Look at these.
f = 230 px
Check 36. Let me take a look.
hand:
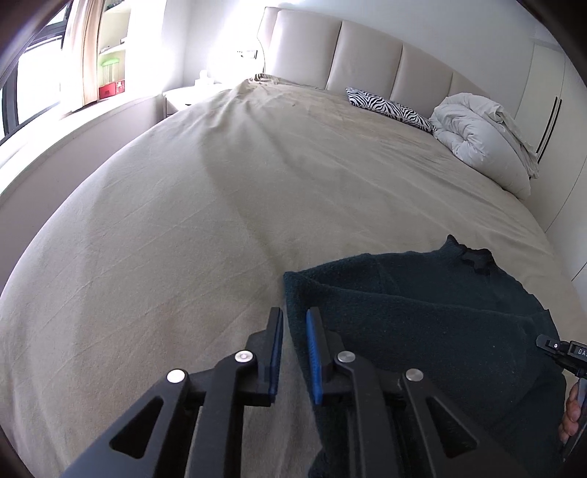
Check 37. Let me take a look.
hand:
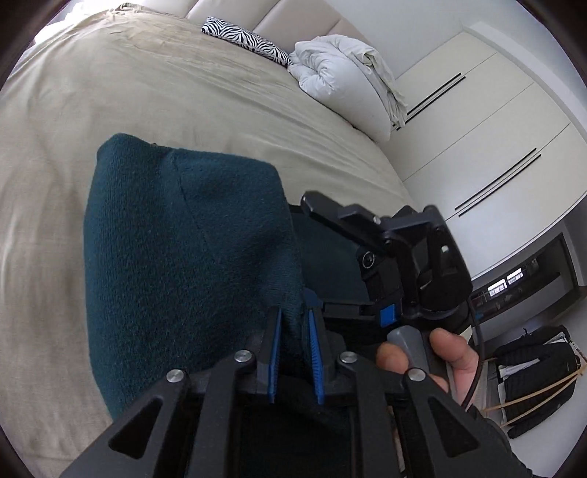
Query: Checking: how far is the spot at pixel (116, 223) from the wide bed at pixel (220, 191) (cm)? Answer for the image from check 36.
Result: The distance is about 11.2 cm.
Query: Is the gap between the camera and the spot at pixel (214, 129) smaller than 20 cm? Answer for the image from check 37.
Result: no
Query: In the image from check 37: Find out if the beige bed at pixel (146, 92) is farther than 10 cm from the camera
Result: yes
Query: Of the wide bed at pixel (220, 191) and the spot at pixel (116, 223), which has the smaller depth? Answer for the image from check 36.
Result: That would be the spot at pixel (116, 223).
